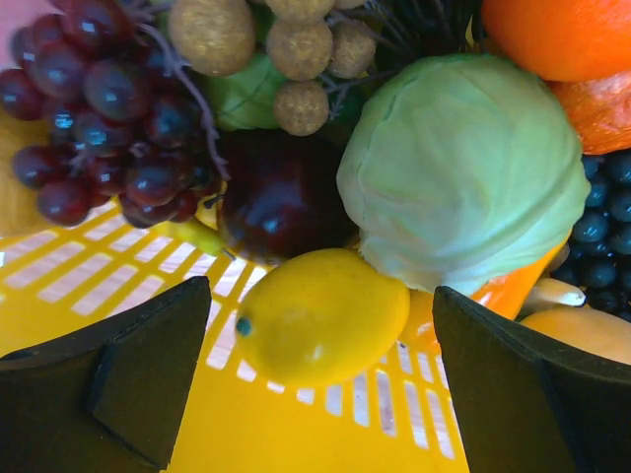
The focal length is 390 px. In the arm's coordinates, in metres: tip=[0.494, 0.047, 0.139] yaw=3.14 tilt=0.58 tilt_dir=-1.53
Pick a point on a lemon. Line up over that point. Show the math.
Lemon: pixel (320, 319)
Spot straight below the gripper: (319, 287)
Error right in the picture ~ 0.001 m
Error up in the picture ~ -0.008 m
Picture right, in the arm's axes = (cos(yaw), sin(yaw)) = (cos(3.14), sin(3.14)) = (-1.000, 0.002)
Picture up, in the arm's axes = (-sin(yaw), cos(yaw)) = (-0.002, -1.000)
Move = error right * picture right + error up * picture up = 0.001 * (-1.000, 0.002) + (-0.008) * (-0.002, -1.000) = (-0.001, 0.008) m
New position = tip + move = (0.494, 0.047) + (-0.001, 0.008) = (0.493, 0.055) m
Length of the move = sqrt((-0.001)**2 + 0.008**2) = 0.008 m
Lined up to begin with (within 0.02 m)? 0.008 < 0.02, so yes
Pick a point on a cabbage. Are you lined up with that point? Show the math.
Cabbage: pixel (463, 184)
Spot straight below the gripper: (319, 287)
Error right in the picture ~ 0.046 m
Error up in the picture ~ 0.043 m
Picture right, in the arm's axes = (cos(yaw), sin(yaw)) = (cos(3.14), sin(3.14)) = (-1.000, 0.002)
Picture up, in the arm's axes = (-sin(yaw), cos(yaw)) = (-0.002, -1.000)
Move = error right * picture right + error up * picture up = 0.046 * (-1.000, 0.002) + 0.043 * (-0.002, -1.000) = (-0.046, -0.043) m
New position = tip + move = (0.494, 0.047) + (-0.046, -0.043) = (0.448, 0.004) m
Length of the move = sqrt((-0.046)**2 + (-0.043)**2) = 0.063 m
Lined up (within 0.02 m)? 0.063 >= 0.02, so no
